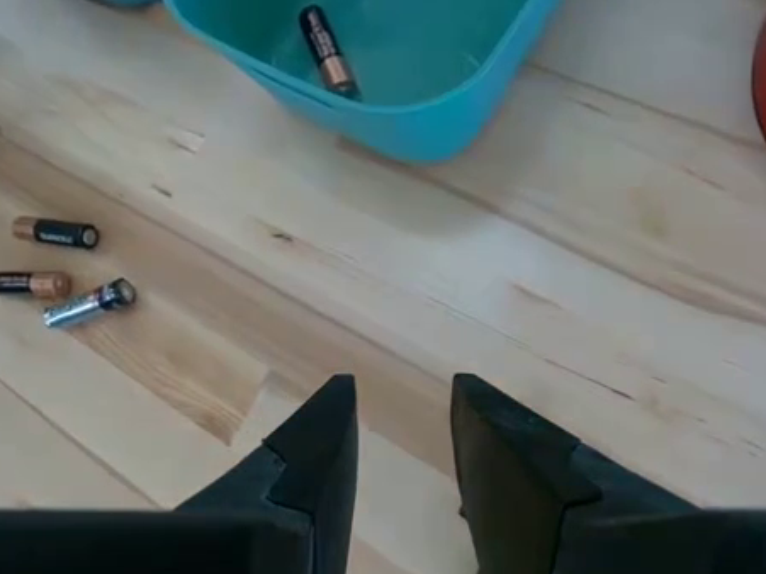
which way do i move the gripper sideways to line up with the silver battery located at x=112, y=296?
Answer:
left
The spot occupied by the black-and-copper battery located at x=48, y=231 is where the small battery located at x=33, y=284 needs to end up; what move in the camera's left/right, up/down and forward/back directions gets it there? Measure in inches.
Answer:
0.3 inches to the right, 1.1 inches up and 0.1 inches forward
